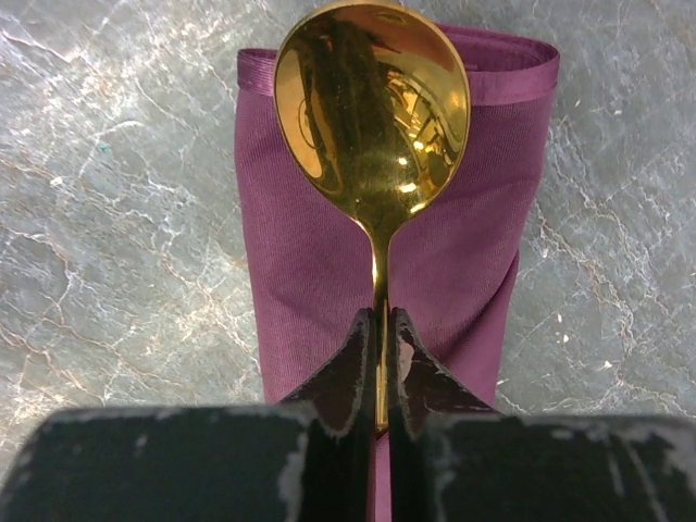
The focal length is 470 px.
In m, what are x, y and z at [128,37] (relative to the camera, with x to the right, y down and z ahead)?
(-0.063, -0.065, 0.141)

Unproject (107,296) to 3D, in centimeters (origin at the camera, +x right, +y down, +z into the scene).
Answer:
(-8.3, 1.2, 16.9)

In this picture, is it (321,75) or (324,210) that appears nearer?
(321,75)

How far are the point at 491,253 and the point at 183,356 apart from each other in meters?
0.119

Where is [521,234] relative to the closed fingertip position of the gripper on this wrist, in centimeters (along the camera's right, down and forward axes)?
(5.2, -2.9, 1.9)

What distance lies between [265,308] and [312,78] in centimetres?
8.5

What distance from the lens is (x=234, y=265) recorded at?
0.168 meters

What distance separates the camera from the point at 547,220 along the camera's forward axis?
16.8cm

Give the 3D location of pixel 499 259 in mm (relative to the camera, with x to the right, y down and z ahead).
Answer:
(55, -1, 165)

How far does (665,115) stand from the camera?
0.156 m

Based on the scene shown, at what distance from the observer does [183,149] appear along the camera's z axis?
0.501 ft

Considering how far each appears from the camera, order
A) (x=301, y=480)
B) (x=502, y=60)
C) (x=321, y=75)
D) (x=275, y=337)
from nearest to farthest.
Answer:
(x=301, y=480)
(x=321, y=75)
(x=502, y=60)
(x=275, y=337)

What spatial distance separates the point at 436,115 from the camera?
0.379 feet

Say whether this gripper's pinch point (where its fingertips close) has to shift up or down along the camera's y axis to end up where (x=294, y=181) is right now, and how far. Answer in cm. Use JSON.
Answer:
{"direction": "up", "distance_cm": 4.4}

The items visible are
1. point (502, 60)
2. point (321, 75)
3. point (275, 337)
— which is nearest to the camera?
point (321, 75)

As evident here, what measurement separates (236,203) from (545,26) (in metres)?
0.115

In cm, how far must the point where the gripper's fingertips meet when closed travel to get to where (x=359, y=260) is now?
2.4

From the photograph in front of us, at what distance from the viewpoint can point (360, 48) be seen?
111 millimetres

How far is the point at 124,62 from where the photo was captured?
14.3 cm

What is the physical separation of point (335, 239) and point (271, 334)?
0.143ft

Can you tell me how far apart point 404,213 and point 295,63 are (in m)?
0.045

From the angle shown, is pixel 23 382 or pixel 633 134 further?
pixel 23 382

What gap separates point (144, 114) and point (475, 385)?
15.3 centimetres

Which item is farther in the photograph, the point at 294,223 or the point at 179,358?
the point at 179,358

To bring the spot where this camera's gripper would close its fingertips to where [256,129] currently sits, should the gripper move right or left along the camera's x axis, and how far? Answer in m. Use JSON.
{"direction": "left", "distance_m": 0.039}

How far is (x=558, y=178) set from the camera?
0.533 feet

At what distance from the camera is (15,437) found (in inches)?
7.39
